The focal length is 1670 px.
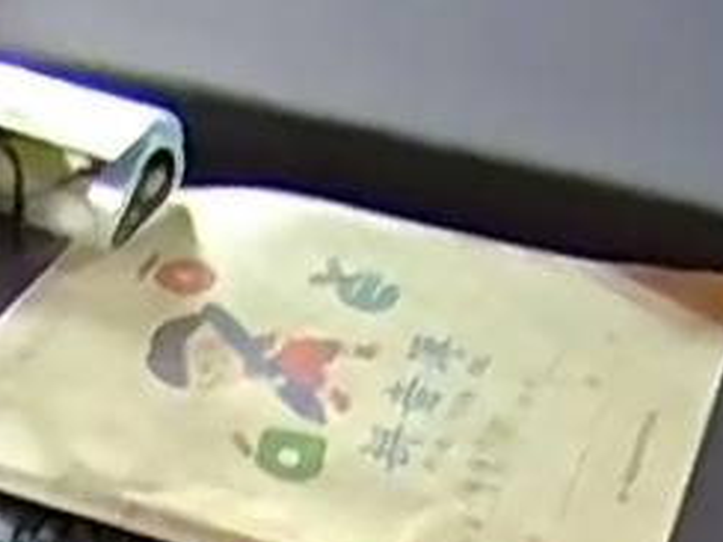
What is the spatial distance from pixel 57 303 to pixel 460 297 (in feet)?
0.40

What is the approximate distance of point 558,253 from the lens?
52.6 centimetres

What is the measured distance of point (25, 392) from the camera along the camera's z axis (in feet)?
1.56

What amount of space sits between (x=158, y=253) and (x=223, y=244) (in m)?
0.02

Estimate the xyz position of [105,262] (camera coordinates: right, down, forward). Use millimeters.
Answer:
(-81, -3, 525)

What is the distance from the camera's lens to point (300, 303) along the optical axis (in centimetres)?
51.1

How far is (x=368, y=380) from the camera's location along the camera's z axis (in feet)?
1.59

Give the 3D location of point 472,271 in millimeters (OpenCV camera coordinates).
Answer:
(34, 0, 517)

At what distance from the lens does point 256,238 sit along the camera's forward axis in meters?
0.53

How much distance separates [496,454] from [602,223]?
11.1 cm

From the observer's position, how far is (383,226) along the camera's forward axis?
1.731 ft

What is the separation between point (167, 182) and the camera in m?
0.55

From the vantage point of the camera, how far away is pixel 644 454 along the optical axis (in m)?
0.46

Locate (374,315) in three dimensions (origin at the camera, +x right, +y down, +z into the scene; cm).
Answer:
(0.4, 1.3, 50.3)

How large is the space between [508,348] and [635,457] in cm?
5.4

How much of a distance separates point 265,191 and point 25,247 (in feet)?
0.26

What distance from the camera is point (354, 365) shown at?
48.7 cm

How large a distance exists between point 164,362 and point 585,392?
4.80 inches
